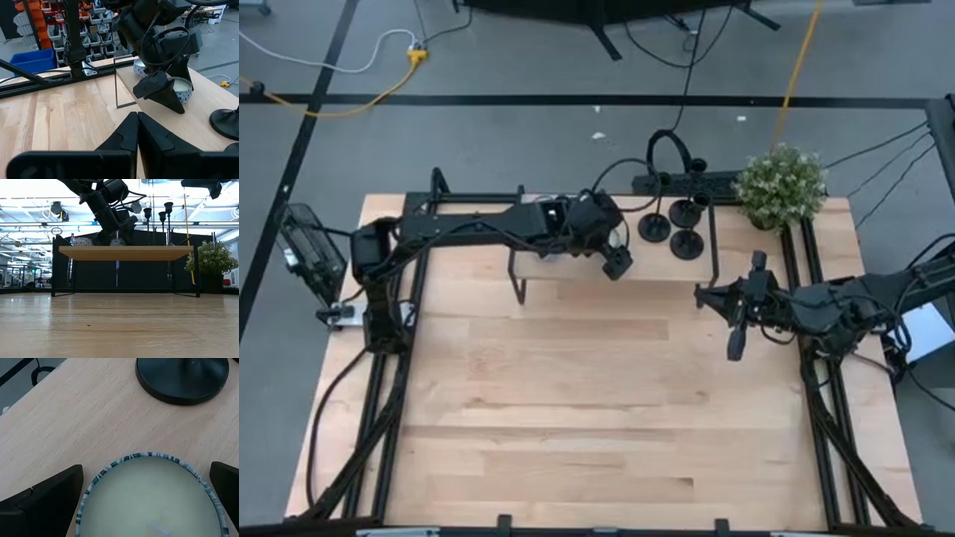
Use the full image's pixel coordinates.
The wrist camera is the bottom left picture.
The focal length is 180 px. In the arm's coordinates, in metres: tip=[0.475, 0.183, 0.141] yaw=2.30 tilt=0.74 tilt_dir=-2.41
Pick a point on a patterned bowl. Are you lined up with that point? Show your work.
Patterned bowl: pixel (151, 497)
Where the gripper would land if lowered straight down: (145, 469)
Error right in the picture ≈ 0.000 m
Error up in the picture ≈ -0.018 m
Picture right, in the arm's axes = (cos(yaw), sin(yaw)) = (cos(2.30), sin(2.30)) = (-0.666, 0.746)
Picture up, in the arm's axes = (-sin(yaw), cos(yaw)) = (-0.746, -0.666)
Move = error right × picture right + error up × picture up = 0.000 × (-0.666, 0.746) + (-0.018) × (-0.746, -0.666) = (0.013, 0.012) m
Goal = tip + move = (0.475, 0.183) + (0.013, 0.012) = (0.488, 0.195) m
Distance to move = √(0.013² + 0.012²) = 0.018 m
Lined up (within 0.02 m)? 0.018 < 0.02, so yes
